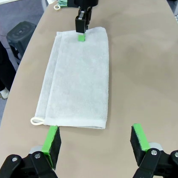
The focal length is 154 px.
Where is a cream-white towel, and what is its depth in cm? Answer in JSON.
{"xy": [77, 80], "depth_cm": 43.3}
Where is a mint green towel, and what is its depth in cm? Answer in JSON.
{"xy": [62, 1], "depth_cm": 62.6}
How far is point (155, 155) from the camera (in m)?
0.090
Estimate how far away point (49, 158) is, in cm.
9.8
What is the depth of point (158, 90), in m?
0.411
